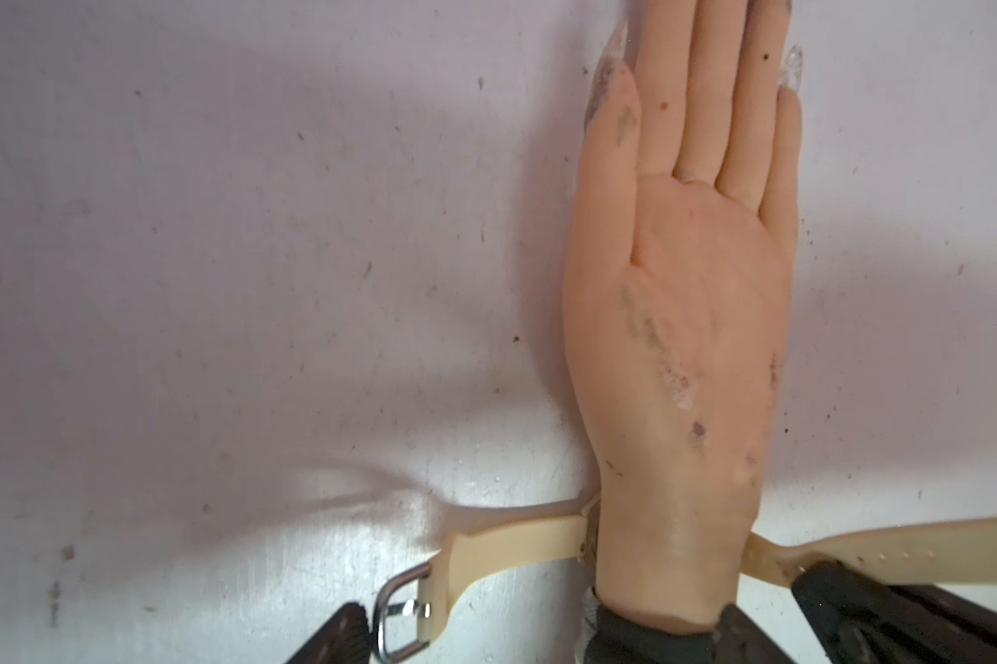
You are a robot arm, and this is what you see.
The silver buckle at (404, 623), left or right of the fingertips, and how much?
=> left 3.8 centimeters
How far forward along the tool axis does the silver buckle at (404, 623) sit relative to the gripper's fingertips?
=> 2.5 centimeters
Looking at the image, how far left or right of the fingertips is the thin cream-beige wristwatch at (515, 543)?
=> left 0.5 centimeters
Along the gripper's forward direction, how far do the fingertips have left to the thin cream-beige wristwatch at (515, 543)?
=> 4.4 centimeters
